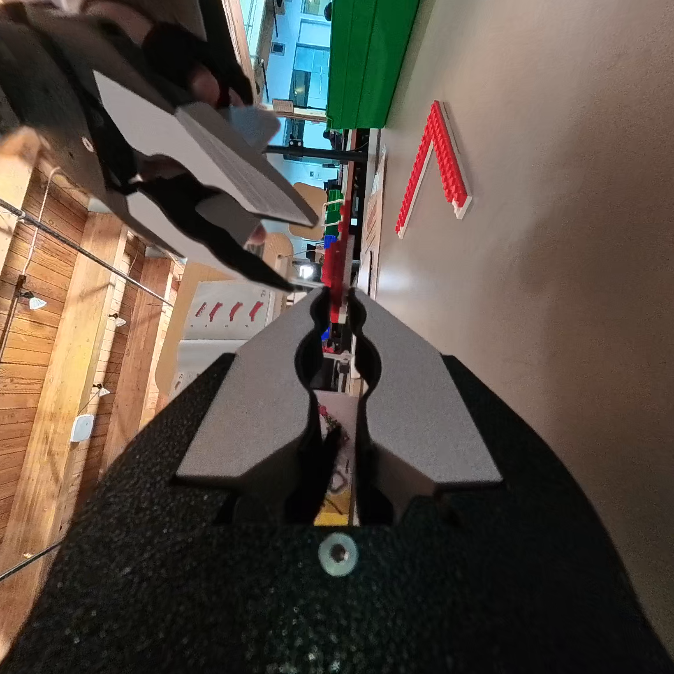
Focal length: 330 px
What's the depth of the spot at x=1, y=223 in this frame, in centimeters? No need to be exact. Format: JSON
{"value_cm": 220}

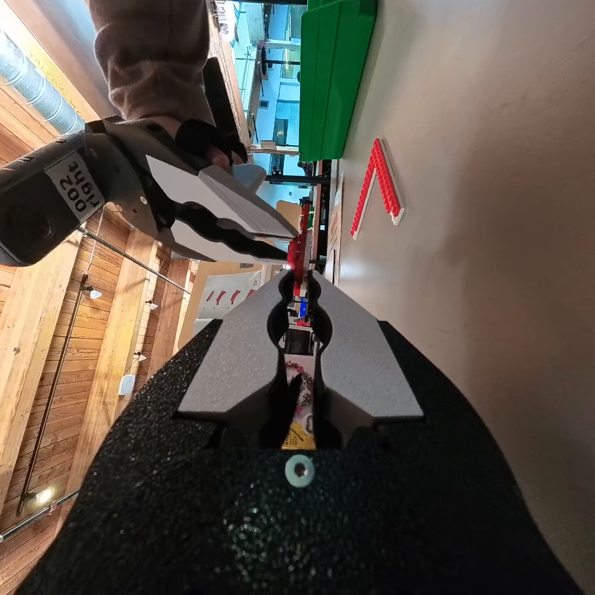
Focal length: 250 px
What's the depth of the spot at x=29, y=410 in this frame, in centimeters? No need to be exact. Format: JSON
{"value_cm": 211}

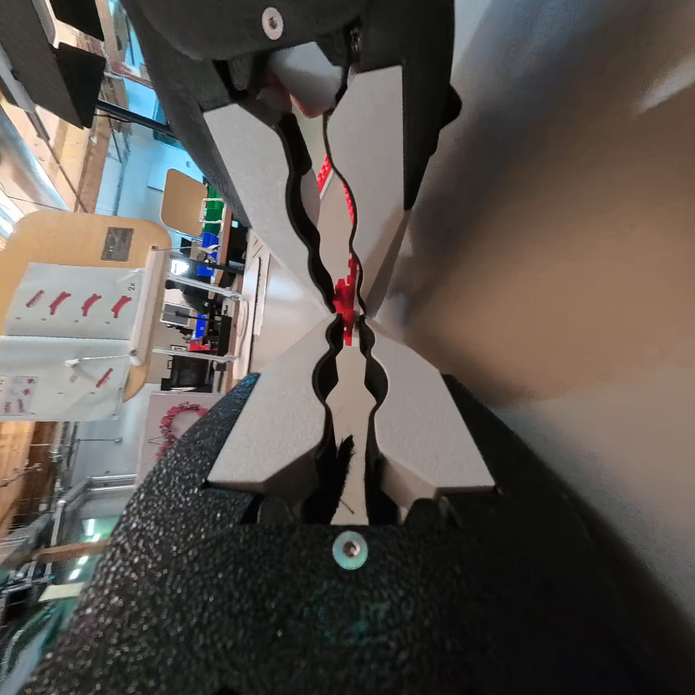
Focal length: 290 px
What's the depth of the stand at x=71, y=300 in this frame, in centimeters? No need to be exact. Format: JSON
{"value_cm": 46}

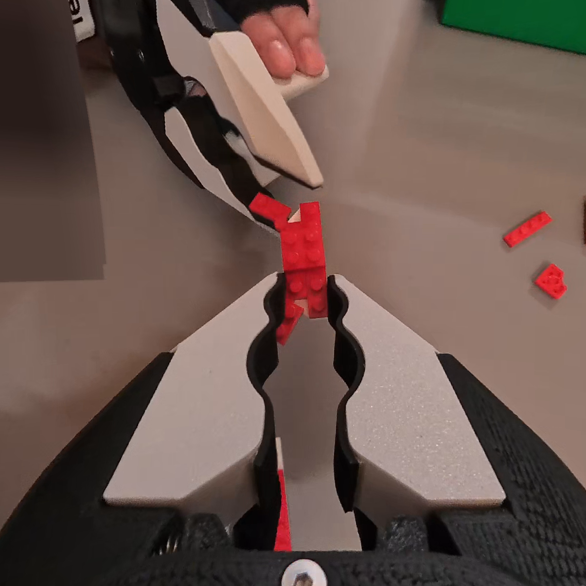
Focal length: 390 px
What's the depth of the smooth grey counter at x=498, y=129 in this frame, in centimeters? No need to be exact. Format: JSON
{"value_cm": 27}

